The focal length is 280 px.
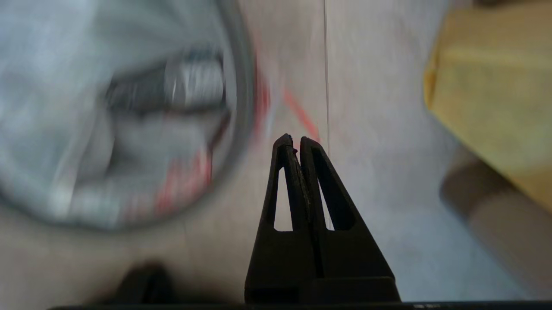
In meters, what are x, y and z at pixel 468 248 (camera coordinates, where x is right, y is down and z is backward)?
(0.417, 0.200, -0.591)

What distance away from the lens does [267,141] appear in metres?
0.508

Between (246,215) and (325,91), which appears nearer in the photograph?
(325,91)

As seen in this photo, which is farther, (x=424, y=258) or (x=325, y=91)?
(x=424, y=258)

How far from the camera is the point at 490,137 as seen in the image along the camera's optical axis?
375mm

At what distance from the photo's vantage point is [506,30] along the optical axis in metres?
0.296

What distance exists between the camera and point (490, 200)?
16.58 inches

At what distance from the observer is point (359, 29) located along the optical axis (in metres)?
0.424

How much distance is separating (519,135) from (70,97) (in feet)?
1.585

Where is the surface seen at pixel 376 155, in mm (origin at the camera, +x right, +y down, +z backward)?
(186, -2, -511)

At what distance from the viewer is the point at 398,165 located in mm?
518

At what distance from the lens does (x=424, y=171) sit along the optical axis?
1.713 feet

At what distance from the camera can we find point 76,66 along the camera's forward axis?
22.8 centimetres

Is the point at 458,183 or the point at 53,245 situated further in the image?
the point at 53,245

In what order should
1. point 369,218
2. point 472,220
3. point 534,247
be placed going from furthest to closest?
point 369,218 > point 472,220 > point 534,247

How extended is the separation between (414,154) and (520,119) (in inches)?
7.60

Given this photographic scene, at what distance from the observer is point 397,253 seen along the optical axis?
0.602m

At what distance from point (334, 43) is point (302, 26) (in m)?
0.057

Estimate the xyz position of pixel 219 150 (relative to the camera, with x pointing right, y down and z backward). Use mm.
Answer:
(-46, -4, -226)

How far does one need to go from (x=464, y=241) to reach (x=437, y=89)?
0.365 metres

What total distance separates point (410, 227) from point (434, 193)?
0.289 ft

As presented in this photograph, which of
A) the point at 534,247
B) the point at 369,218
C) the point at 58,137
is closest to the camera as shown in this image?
the point at 58,137

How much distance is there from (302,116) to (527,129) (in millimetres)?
301
